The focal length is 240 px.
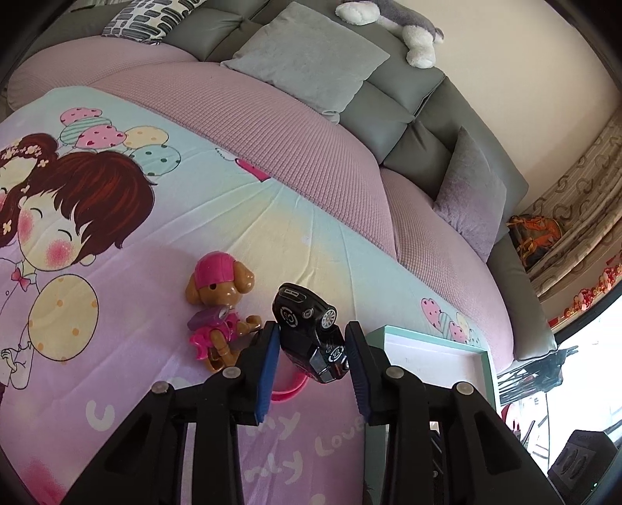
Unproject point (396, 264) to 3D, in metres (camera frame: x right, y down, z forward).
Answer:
(0.135, -0.005, 0.354)

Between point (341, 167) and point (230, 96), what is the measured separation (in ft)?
0.90

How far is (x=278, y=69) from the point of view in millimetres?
492

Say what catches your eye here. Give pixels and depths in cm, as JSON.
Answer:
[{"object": "black toy car", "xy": [311, 330], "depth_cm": 11.0}, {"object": "brown toy dog", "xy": [218, 306], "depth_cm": 13.9}]

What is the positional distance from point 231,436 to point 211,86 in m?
0.55

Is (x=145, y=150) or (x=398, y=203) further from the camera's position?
(x=398, y=203)

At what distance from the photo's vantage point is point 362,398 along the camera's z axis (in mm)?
77

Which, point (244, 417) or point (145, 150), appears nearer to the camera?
point (244, 417)

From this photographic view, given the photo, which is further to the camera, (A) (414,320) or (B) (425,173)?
(B) (425,173)

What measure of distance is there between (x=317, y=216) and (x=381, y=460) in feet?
0.91

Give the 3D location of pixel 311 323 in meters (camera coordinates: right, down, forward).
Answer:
(0.001, 0.026, 0.109)

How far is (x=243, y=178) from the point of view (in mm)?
255

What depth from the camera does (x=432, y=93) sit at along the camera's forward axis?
702 millimetres

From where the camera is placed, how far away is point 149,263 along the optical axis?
0.15 meters

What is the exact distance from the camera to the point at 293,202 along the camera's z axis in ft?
0.94

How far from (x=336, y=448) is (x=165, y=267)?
0.20 metres

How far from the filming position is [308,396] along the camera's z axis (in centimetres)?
16.8

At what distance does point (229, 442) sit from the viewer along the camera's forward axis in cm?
4.8
